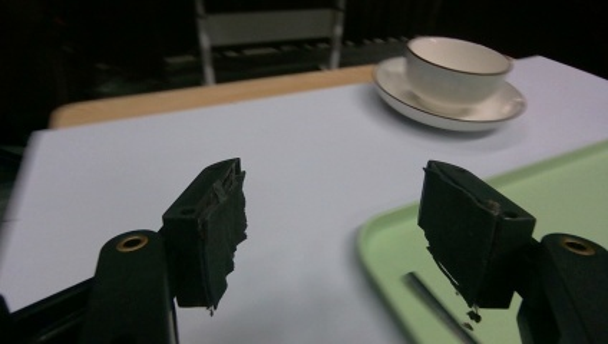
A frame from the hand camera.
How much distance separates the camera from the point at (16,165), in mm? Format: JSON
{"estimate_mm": 1082}
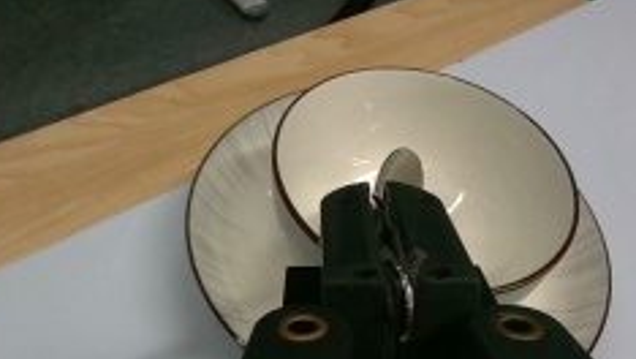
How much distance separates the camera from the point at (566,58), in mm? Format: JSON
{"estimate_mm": 415}
